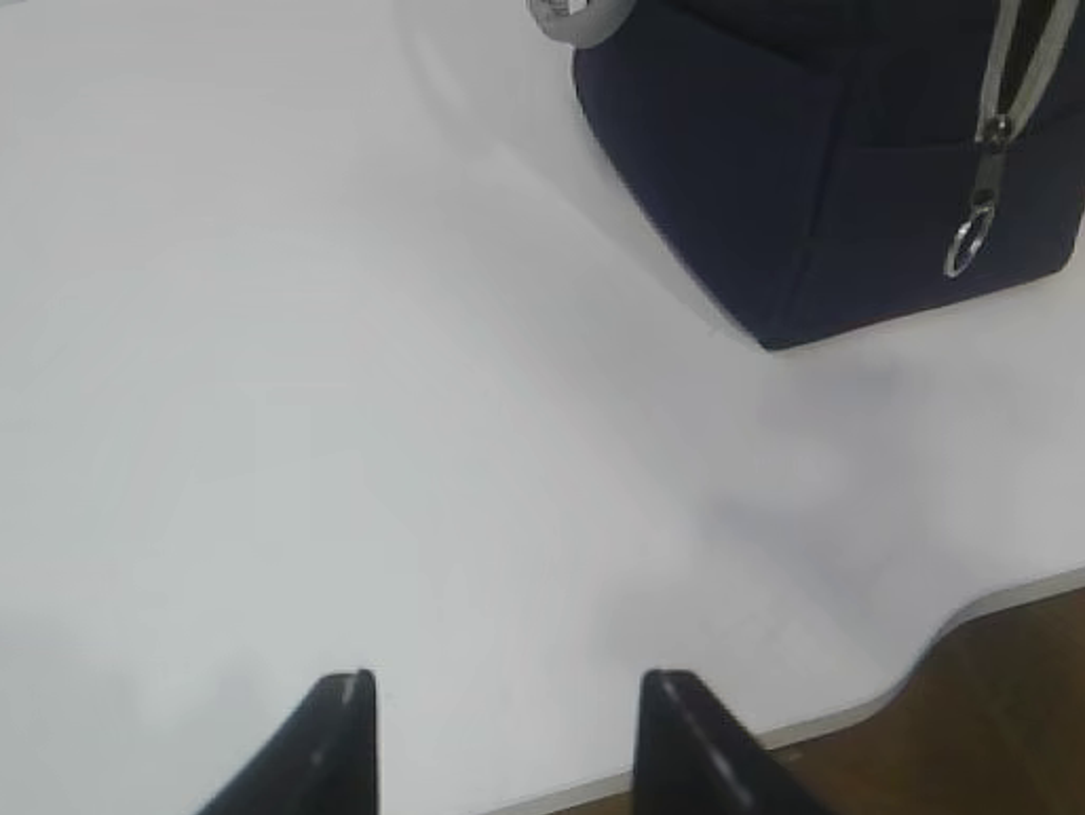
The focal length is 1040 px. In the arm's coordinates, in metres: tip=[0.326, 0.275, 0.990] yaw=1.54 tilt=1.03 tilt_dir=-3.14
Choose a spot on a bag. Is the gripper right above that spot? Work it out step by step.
Bag: pixel (853, 163)
Where the gripper would land: below the picture
Gap right in the picture ≈ 0.119 m
Gap up in the picture ≈ 0.265 m
Picture right, in the arm's axes = (cos(yaw), sin(yaw)) = (cos(1.54), sin(1.54)) = (0.031, 1.000)
Picture up, in the arm's axes = (-sin(yaw), cos(yaw)) = (-1.000, 0.031)
Move = gap right × picture right + gap up × picture up = 0.119 × (0.031, 1.000) + 0.265 × (-1.000, 0.031) = (-0.261, 0.127) m
New position = tip + move = (0.326, 0.275) + (-0.261, 0.127) = (0.065, 0.402) m
Distance to move = √((-0.261)² + 0.127²) = 0.290 m
Lined up (within 0.02 m)? 0.290 ≥ 0.02, so no
